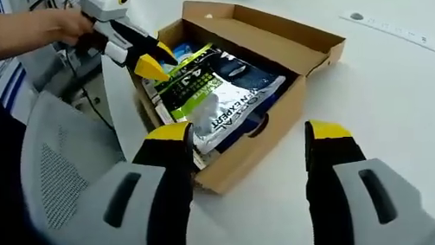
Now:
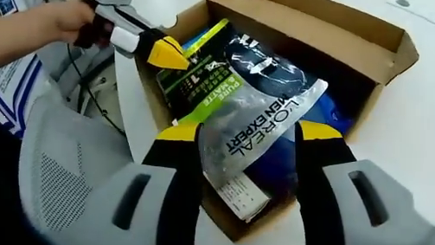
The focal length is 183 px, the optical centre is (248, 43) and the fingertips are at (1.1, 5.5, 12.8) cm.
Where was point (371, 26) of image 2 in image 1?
[312, 36]
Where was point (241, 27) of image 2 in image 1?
[211, 41]
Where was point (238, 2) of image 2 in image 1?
[208, 21]
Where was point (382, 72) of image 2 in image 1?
[306, 67]
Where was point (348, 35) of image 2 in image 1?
[294, 44]
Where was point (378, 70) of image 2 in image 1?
[303, 66]
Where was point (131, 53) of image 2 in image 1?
[121, 63]
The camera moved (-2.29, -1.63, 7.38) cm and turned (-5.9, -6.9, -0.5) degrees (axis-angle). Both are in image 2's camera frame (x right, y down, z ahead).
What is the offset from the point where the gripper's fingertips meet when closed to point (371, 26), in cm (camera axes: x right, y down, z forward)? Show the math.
Match in image 1: (312, 36)
Lens distortion: too large to triangulate
Depth ≈ 23.9 cm
Right of the camera ≈ 19.4 cm
Down from the camera ≈ -2.7 cm
From the fingertips = (right, down, depth) - fingertips = (19.4, -2.7, 23.9) - (1.1, 5.5, 12.8) = (18.3, -8.2, 11.1) cm
Between the fingers? no
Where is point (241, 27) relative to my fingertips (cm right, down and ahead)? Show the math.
Match in image 1: (211, 41)
Lens distortion: too large to triangulate
Depth ≈ 25.4 cm
Right of the camera = (x - centre x) × depth / focal length = (241 - 248) × 25.4 / 183 = -1.0 cm
Down from the camera = (y - centre y) × depth / focal length = (27 - 43) × 25.4 / 183 = -2.2 cm
From the fingertips = (right, down, depth) - fingertips = (-1.0, -2.2, 25.4) - (1.1, 5.5, 12.8) = (-2.1, -7.7, 12.6) cm
Between the fingers? no
